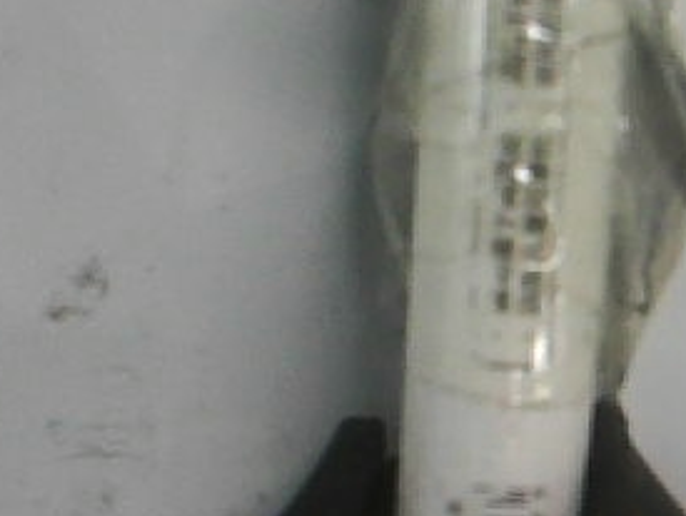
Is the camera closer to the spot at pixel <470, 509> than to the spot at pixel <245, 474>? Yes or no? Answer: yes
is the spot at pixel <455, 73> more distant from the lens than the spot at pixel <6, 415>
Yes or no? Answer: no
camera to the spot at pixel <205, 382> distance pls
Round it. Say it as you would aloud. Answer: twelve centimetres
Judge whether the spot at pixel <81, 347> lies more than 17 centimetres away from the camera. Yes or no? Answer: no
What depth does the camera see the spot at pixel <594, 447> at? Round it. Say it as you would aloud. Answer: eleven centimetres
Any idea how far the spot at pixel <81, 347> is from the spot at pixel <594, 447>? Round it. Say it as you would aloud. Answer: five centimetres
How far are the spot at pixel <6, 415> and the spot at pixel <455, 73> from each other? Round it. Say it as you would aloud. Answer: six centimetres
